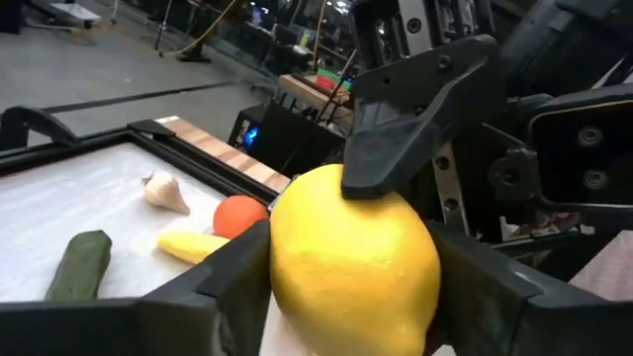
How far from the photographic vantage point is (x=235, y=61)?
14.462ft

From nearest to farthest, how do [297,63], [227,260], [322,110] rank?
1. [227,260]
2. [322,110]
3. [297,63]

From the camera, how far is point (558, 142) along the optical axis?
0.457ft

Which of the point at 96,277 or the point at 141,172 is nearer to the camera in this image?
the point at 96,277

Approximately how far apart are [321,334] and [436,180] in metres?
0.097

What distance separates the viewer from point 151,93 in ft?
9.328

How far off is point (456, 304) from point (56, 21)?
4307 millimetres

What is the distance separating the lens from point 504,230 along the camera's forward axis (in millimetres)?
148

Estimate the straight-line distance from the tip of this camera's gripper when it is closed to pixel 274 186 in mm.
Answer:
551

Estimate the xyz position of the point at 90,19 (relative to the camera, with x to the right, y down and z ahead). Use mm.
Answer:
(-2423, -1711, 3351)

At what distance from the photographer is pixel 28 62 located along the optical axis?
2.333 metres

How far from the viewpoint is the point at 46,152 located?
426 millimetres

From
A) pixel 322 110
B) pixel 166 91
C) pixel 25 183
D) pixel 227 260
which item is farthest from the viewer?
pixel 166 91

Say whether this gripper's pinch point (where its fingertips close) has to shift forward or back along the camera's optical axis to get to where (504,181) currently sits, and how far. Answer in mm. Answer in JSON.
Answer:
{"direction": "forward", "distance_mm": 35}

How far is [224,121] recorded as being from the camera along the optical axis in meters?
3.072

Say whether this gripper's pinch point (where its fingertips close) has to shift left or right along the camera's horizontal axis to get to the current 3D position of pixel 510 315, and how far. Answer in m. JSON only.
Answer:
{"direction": "right", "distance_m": 0.030}

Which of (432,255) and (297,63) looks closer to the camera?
(432,255)

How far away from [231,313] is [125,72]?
11.798ft

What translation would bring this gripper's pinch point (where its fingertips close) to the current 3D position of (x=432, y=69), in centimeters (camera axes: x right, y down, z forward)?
(3.5, -6.3, 1.7)

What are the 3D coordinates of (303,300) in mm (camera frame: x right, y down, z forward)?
(-4, 30, 80)

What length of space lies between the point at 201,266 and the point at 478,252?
0.067 m

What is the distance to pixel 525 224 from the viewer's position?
0.494 ft

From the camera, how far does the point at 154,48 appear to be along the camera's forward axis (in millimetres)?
3949

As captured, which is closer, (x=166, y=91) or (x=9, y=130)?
(x=9, y=130)

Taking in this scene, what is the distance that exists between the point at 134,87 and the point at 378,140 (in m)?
3.277

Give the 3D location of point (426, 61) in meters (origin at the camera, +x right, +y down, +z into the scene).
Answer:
(0.043, -0.048, 0.127)

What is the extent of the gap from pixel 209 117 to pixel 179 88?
60.2 cm
